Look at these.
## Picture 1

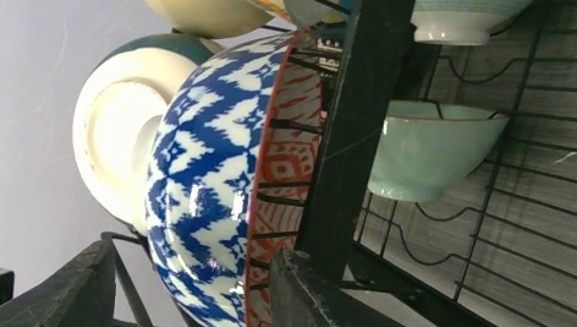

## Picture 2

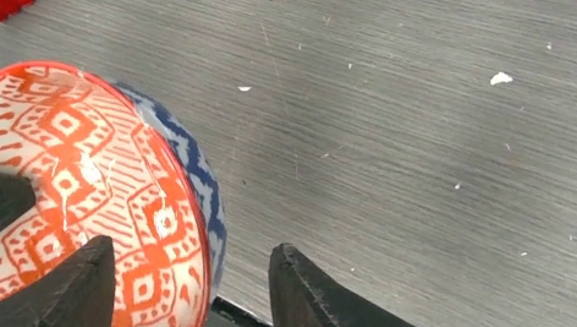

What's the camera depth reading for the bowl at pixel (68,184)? approx. 0.211 metres
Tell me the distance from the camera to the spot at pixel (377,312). approx. 0.097 metres
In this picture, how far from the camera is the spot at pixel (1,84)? approx. 0.165 metres
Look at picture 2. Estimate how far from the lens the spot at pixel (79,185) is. approx. 0.212 metres
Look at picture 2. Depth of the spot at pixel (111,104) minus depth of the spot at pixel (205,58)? approx. -0.179 metres
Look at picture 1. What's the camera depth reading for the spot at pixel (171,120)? approx. 0.159 metres
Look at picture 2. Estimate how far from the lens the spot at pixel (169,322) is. approx. 0.190 metres
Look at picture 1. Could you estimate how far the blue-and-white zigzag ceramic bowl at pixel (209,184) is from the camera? approx. 0.143 metres
